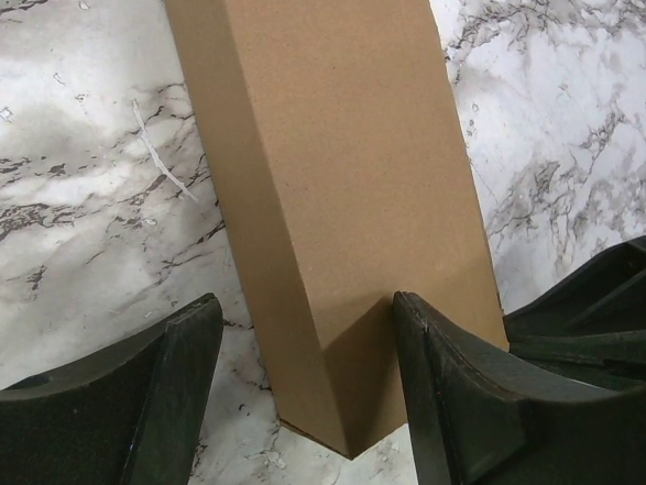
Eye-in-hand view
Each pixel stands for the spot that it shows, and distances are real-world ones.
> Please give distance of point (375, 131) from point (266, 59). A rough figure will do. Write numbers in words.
four centimetres
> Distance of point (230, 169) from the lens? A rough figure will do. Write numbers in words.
fifteen centimetres
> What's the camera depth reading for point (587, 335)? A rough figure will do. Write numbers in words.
eighteen centimetres
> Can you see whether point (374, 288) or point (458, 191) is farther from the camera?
point (458, 191)
